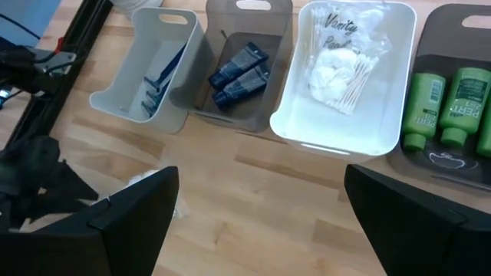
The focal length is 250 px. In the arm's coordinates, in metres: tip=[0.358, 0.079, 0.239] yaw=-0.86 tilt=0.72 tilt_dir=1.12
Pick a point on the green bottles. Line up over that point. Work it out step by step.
Green bottles: at (453, 96)
Going straight down, the gripper lands at: (314, 201)
Error right in the picture: about 0.175 m
Error up in the picture: about 0.120 m
Picture right, in the arm's axes = (cos(yaw), sin(yaw)) = (cos(-0.86), sin(-0.86)) = (0.652, -0.758)
Picture up, in the arm's axes = (-sin(yaw), cos(yaw)) = (0.758, 0.652)
Move = error right * picture right + error up * picture up = 0.175 * (0.652, -0.758) + 0.120 * (0.758, 0.652) = (0.205, -0.054) m
Target = tip + move = (0.358, 0.079) + (0.205, -0.054) = (0.563, 0.025) m
Length of the move = sqrt(0.205^2 + (-0.054)^2) = 0.212 m
Lined up before the move (within 0.02 m)? 0.212 >= 0.02, so no
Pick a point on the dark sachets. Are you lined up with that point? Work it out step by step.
Dark sachets: at (239, 73)
Going straight down, the gripper lands at: (314, 201)
Error right in the picture: about -0.100 m
Error up in the picture: about 0.201 m
Picture right, in the arm's axes = (cos(yaw), sin(yaw)) = (cos(-0.86), sin(-0.86)) = (0.652, -0.758)
Picture up, in the arm's axes = (-sin(yaw), cos(yaw)) = (0.758, 0.652)
Move = error right * picture right + error up * picture up = -0.100 * (0.652, -0.758) + 0.201 * (0.758, 0.652) = (0.087, 0.207) m
Target = tip + move = (0.358, 0.079) + (0.087, 0.207) = (0.445, 0.286) m
Length of the move = sqrt(0.087^2 + 0.207^2) = 0.225 m
Lined up (within 0.02 m)? 0.225 >= 0.02, so no
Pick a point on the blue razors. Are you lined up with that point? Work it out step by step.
Blue razors: at (157, 80)
Going straight down, the gripper lands at: (314, 201)
Error right in the picture: about -0.262 m
Error up in the picture: about 0.218 m
Picture right, in the arm's axes = (cos(yaw), sin(yaw)) = (cos(-0.86), sin(-0.86)) = (0.652, -0.758)
Picture up, in the arm's axes = (-sin(yaw), cos(yaw)) = (0.758, 0.652)
Move = error right * picture right + error up * picture up = -0.262 * (0.652, -0.758) + 0.218 * (0.758, 0.652) = (-0.006, 0.341) m
Target = tip + move = (0.358, 0.079) + (-0.006, 0.341) = (0.352, 0.420) m
Length of the move = sqrt((-0.006)^2 + 0.341^2) = 0.341 m
Lined up (within 0.02 m)? 0.341 >= 0.02, so no
